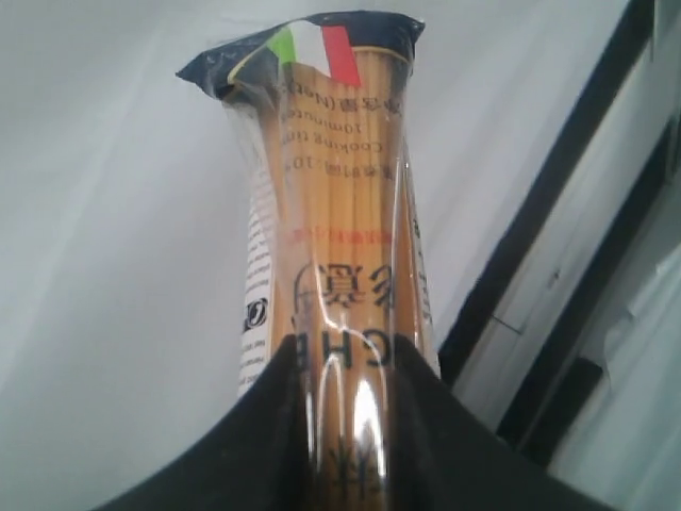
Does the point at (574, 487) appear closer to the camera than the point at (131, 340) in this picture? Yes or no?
no
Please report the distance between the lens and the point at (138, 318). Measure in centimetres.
38.1 centimetres
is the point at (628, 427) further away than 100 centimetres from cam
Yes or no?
yes
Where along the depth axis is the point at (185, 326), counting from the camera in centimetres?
42.1 centimetres
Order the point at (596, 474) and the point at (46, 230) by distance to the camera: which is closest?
the point at (46, 230)
